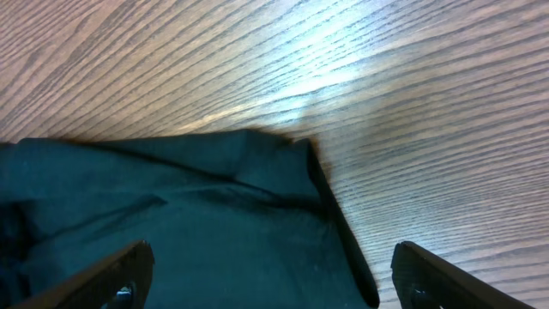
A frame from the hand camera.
The fingertips would draw even with the dark cloth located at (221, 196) after a forward move of 14 centimetres.
The horizontal offset in the image from the tool tip to the dark cloth is 5 centimetres left.
